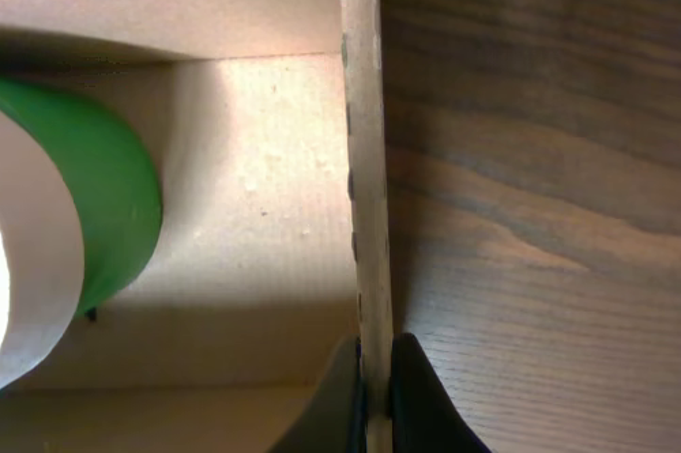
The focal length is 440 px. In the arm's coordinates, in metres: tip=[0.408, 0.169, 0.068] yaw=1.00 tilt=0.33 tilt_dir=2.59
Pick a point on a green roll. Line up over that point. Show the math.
Green roll: at (87, 140)
Spot straight below the gripper: (388, 274)
Error right in the image ≈ -0.092 m
Error up in the image ≈ 0.050 m
Image right, in the arm's axes = (cos(yaw), sin(yaw)) = (cos(1.00), sin(1.00)) = (0.540, 0.841)
Image up, in the arm's axes = (-sin(yaw), cos(yaw)) = (-0.841, 0.540)
Move = error right · image right + error up · image up = -0.092 · (0.540, 0.841) + 0.050 · (-0.841, 0.540) = (-0.092, -0.050) m
Goal = tip + move = (0.408, 0.169) + (-0.092, -0.050) = (0.316, 0.119) m
Length of the move = √((-0.092)² + (-0.050)²) = 0.105 m
Lined up already (within 0.02 m)? 0.105 ≥ 0.02, so no
